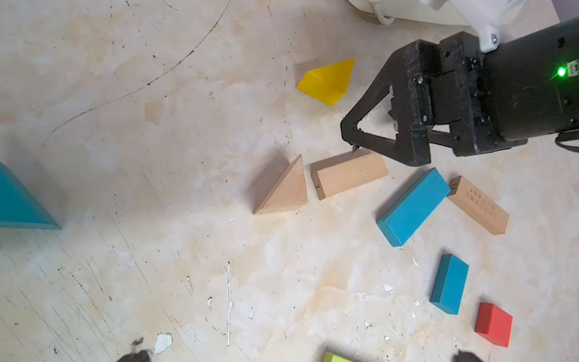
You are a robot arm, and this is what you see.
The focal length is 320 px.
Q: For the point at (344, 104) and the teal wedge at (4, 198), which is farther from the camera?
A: The point at (344, 104)
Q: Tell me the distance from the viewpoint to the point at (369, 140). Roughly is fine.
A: 9 inches
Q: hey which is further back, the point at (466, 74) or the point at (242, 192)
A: The point at (242, 192)
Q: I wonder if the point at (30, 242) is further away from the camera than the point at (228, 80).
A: No
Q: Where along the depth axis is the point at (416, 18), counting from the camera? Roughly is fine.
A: 15 inches
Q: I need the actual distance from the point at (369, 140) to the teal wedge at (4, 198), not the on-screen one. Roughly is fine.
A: 9 inches
